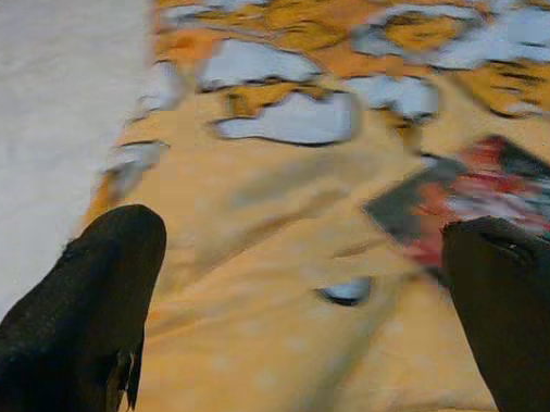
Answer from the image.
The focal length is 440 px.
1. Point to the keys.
Not visible.
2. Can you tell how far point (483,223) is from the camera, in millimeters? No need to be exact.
90 millimeters.
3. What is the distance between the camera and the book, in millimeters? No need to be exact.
323 millimeters.
